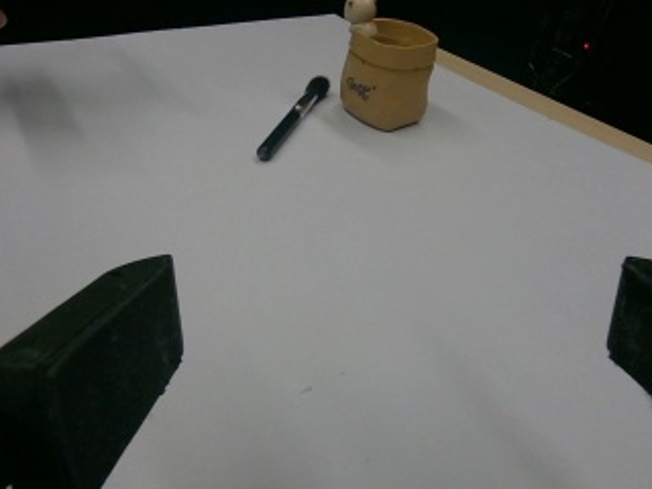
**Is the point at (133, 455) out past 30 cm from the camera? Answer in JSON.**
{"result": false}

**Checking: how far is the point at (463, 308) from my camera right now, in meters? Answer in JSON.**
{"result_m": 0.247}

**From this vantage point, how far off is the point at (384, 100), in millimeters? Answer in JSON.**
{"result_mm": 383}

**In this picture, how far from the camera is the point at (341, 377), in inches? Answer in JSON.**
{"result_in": 8.3}

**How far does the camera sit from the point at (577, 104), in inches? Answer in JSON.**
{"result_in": 69.5}

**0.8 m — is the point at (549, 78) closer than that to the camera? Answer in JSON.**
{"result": false}

